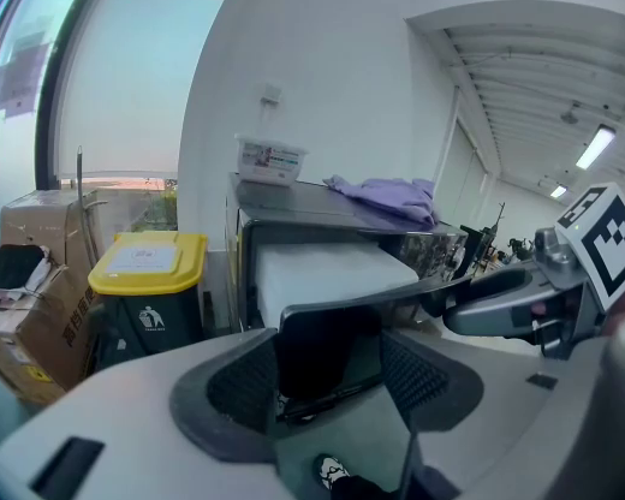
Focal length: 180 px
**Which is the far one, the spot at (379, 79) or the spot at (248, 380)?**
spot at (379, 79)

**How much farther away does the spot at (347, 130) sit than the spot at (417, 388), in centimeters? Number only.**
91.9

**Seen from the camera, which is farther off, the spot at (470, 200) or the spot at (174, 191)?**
spot at (470, 200)

